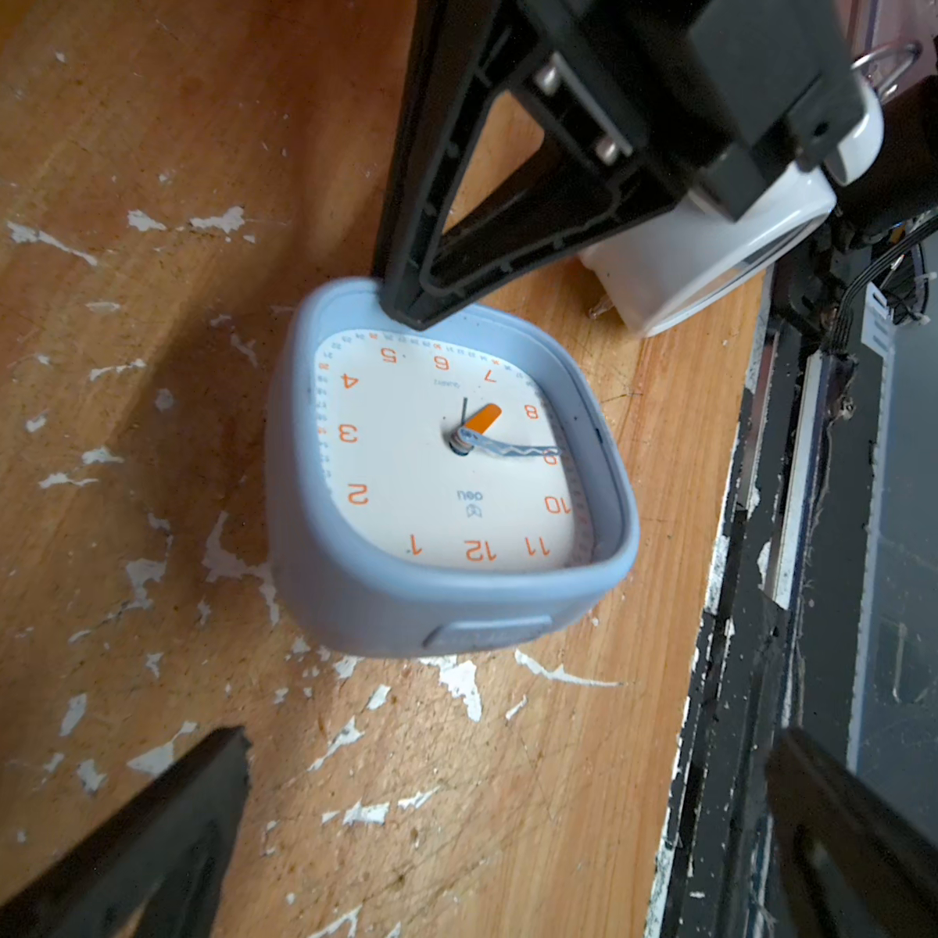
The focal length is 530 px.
Query: The blue clock at pixel (453, 510) - up or down from the tool axis in the wrist image?
Result: Up.
Query: Work out how far left or right the blue clock at pixel (453, 510) is from the claw. A rough figure will do.
Result: Left by 12 mm.
Query: By how much should the gripper move forward to bring its tips level with the blue clock at pixel (453, 510)? A rough figure will do.
Result: 51 mm.
